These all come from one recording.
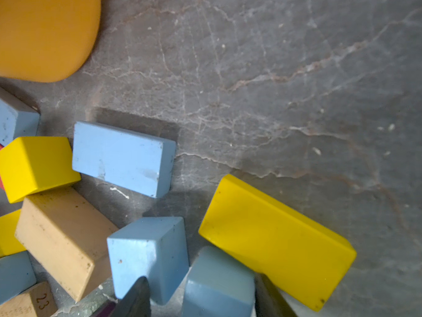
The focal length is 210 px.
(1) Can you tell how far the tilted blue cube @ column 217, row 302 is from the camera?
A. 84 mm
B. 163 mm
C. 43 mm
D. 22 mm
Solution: A
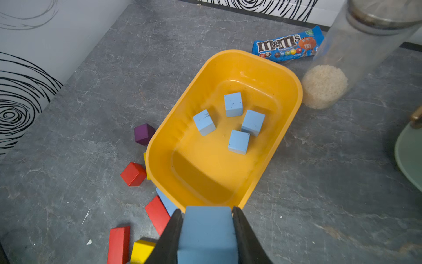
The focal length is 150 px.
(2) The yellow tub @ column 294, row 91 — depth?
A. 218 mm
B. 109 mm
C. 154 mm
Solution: A
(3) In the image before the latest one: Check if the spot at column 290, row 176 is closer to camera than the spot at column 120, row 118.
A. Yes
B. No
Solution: A
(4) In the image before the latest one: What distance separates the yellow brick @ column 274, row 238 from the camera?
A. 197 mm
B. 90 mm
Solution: B
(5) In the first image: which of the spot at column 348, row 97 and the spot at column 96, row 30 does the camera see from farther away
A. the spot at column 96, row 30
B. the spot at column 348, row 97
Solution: A
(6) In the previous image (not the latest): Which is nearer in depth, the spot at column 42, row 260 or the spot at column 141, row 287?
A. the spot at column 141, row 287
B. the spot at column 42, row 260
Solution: A
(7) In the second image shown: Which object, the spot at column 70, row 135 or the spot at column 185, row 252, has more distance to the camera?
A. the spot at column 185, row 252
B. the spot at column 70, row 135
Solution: B
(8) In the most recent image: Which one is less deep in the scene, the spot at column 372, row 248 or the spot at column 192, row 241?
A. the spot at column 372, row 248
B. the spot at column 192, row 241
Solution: B
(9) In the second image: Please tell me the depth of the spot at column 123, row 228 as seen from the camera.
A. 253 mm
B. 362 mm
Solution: A
